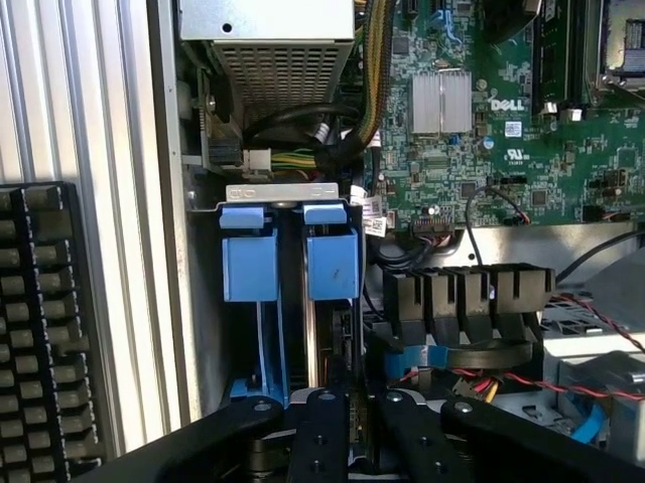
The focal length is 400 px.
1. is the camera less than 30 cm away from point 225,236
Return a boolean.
True
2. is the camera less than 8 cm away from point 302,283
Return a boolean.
False
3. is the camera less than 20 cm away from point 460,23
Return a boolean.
False
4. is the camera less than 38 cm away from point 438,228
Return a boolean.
True
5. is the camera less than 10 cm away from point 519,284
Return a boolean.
False
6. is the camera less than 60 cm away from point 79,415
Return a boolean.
True
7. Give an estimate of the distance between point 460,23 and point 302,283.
Approx. 24.1 cm.
